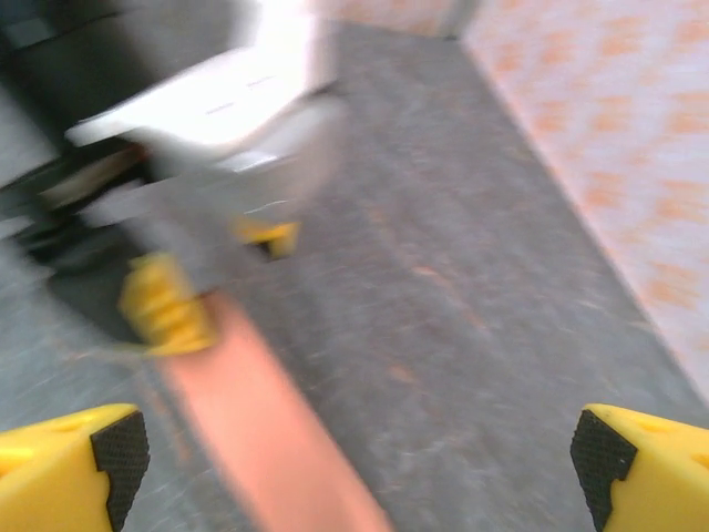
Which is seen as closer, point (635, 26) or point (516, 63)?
point (635, 26)

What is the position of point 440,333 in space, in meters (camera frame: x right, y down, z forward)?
(0.073, 0.063, 0.389)

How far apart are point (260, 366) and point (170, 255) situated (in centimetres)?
17.4

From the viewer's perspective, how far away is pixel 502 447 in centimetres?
34.7

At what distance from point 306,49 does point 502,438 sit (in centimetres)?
32.9

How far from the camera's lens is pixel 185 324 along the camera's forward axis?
18.3cm

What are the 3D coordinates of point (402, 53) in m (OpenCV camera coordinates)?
(0.067, -0.319, 0.660)

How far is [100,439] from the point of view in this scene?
0.078 metres

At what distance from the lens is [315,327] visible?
0.351m

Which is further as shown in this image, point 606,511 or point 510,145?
point 510,145

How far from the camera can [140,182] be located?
17.1 cm

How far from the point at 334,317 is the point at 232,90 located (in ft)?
0.835

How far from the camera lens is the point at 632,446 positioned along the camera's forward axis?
2.94 inches

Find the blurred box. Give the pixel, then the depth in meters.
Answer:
(266, 432), 0.204 meters

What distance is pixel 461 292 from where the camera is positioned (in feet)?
1.398

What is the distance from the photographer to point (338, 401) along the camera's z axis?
1.061 ft

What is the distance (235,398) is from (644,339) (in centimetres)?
46.4
